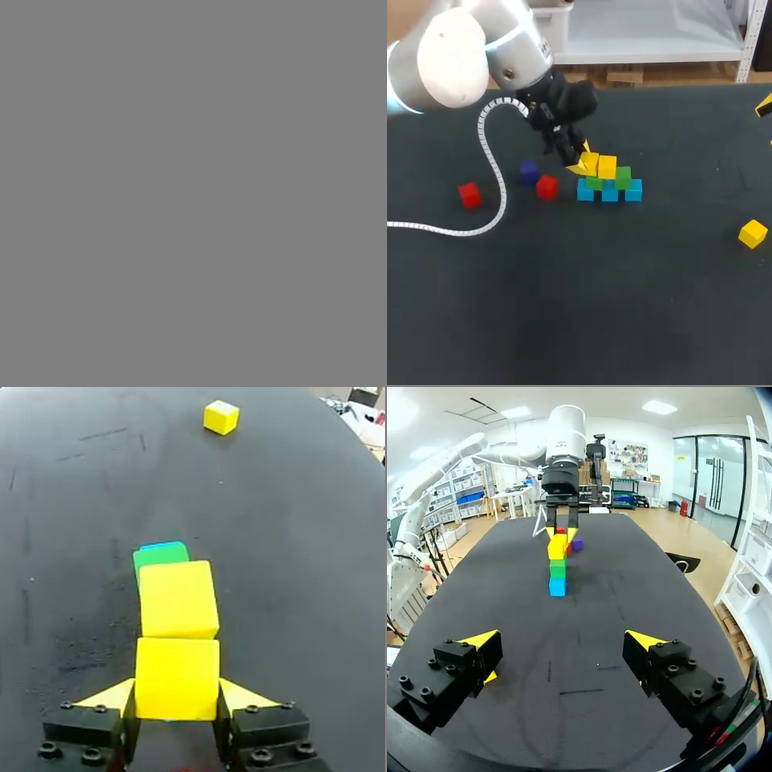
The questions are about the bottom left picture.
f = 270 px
Prompt: Planning a pinch grasp on the yellow cube at pixel (176,677): how wide is it? [cm] Leave out the unit.
Response: 3.2

Prompt: What depth would a depth sensor at the camera report for the yellow cube at pixel (176,677)? [cm] Leave out the unit.
Response: 9.7

